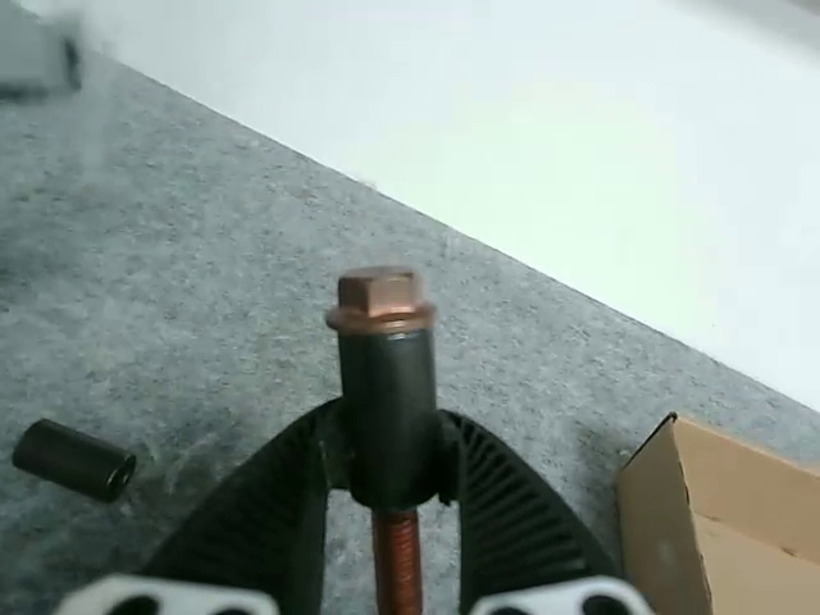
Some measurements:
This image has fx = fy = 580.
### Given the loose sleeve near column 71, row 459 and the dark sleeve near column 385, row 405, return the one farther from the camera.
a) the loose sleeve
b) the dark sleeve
a

